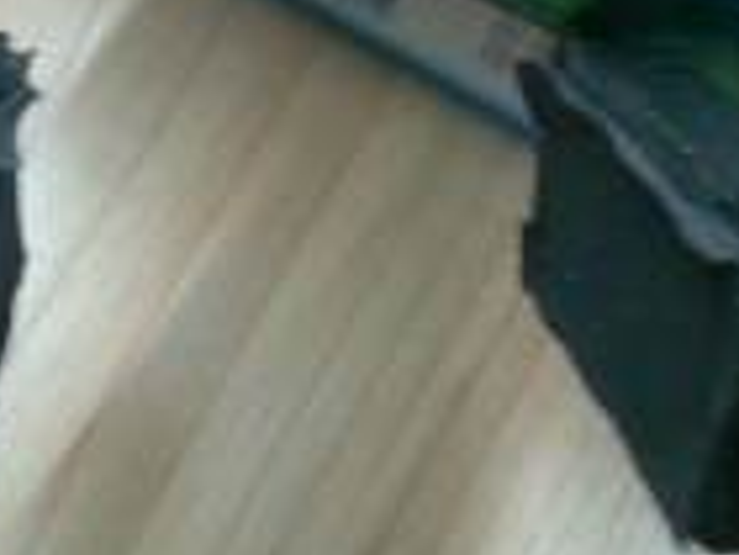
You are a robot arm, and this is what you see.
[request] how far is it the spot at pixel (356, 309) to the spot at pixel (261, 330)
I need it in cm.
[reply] Approximately 1.1 cm
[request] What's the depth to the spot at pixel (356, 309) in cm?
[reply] Approximately 12.7 cm
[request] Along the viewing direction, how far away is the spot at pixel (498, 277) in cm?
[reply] Approximately 13.1 cm
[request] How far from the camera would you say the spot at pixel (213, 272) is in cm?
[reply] Approximately 12.7 cm
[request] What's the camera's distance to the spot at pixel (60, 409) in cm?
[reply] Approximately 11.9 cm
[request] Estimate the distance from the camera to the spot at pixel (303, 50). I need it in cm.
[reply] Approximately 14.0 cm
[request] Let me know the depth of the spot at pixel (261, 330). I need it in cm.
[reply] Approximately 12.5 cm
